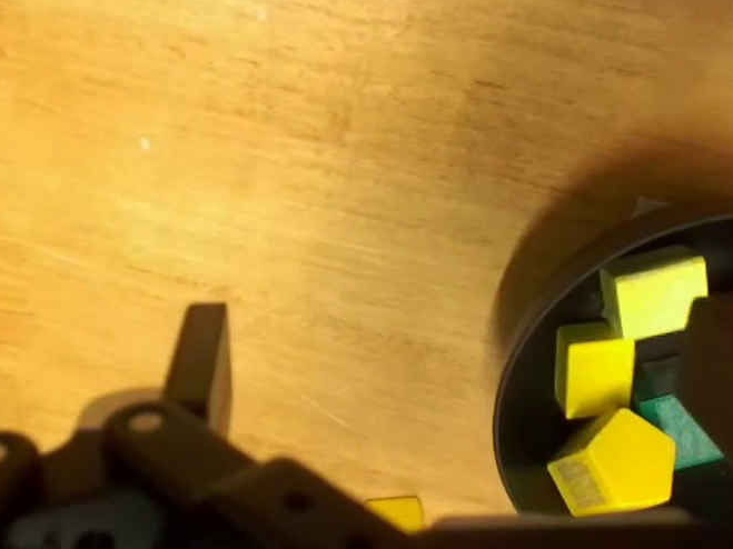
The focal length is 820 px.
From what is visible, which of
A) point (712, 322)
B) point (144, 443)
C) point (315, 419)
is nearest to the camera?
point (144, 443)

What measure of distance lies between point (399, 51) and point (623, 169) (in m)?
0.101

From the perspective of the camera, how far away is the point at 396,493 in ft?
1.298

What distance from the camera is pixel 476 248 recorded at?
35.3 cm

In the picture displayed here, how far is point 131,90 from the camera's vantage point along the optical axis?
1.132 ft

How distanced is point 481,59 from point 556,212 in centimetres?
7.0

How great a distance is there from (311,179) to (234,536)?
0.273 metres

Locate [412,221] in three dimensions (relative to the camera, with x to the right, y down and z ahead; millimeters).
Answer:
(19, -22, 352)

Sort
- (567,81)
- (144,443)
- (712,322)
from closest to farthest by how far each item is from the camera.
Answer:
(144,443) < (712,322) < (567,81)

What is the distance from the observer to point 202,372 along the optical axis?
124 millimetres

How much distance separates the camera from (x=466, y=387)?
0.374m

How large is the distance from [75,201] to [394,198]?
144 mm

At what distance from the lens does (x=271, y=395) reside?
15.17 inches

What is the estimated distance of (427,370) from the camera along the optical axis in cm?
37.3

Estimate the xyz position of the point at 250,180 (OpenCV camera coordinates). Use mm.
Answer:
(-50, -40, 352)

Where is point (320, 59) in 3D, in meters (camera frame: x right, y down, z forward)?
(-0.019, -0.086, 0.334)

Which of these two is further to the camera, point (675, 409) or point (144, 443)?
point (675, 409)

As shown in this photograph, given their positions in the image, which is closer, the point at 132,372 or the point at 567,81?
the point at 567,81

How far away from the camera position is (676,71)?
1.057 ft

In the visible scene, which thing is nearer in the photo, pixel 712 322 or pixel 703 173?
pixel 712 322

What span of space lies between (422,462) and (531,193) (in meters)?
0.138

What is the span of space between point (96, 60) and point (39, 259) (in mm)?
97

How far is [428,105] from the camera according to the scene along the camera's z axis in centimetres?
33.6
